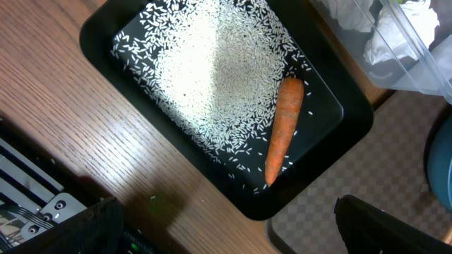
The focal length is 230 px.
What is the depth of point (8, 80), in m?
0.236
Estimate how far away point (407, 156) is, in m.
0.316
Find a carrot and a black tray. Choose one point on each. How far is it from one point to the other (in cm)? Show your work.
Carrot: pixel (291, 94), depth ≈ 24.9 cm
Black tray: pixel (332, 130), depth ≈ 29.2 cm
Difference in the image plane ≈ 7.5 cm
Depth difference = 29.2 - 24.9 = 4.3 cm
Total distance = √(difference in the image plane² + depth difference²) = √(7.5² + 4.3²) = 8.6 cm
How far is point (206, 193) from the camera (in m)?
0.290
